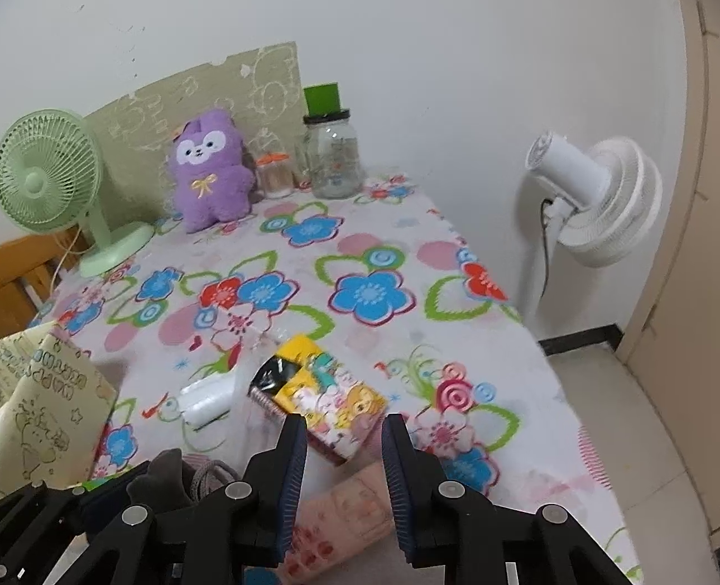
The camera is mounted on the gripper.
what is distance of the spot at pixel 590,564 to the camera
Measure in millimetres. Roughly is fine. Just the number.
40
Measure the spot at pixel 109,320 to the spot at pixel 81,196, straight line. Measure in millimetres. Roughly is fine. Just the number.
221
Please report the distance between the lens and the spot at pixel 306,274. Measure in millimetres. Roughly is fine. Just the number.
366
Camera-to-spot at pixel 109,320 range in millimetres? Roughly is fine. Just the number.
355
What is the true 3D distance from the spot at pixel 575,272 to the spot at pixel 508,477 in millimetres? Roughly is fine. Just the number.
941
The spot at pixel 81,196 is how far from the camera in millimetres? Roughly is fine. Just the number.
389
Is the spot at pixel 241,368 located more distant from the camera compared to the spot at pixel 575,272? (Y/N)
N.
